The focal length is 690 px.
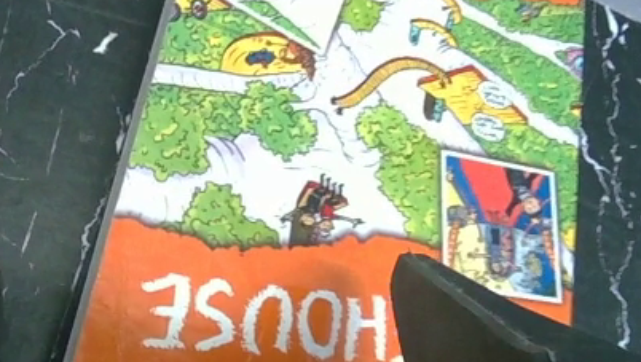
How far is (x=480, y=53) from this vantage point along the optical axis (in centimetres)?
21.5

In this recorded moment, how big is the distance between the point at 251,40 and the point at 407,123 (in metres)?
0.049

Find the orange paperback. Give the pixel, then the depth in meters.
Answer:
(343, 155), 0.184 meters

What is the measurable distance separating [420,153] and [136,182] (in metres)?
0.079

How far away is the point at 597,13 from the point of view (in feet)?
0.916

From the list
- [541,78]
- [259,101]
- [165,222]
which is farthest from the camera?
[541,78]

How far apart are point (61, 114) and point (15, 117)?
0.012m

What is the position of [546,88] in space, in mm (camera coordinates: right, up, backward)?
(67, 28, -222)

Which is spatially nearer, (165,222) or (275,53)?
(165,222)

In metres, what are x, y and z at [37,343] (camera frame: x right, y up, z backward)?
(-0.069, -0.040, -0.161)

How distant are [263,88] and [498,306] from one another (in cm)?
8.9

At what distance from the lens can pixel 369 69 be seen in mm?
195

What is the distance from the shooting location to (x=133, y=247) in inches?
5.96

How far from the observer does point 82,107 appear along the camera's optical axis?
18.2 centimetres

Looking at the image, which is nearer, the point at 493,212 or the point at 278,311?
the point at 278,311

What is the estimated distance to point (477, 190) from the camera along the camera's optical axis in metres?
0.200

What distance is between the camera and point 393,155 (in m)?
0.191

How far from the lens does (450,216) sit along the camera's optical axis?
0.635 feet
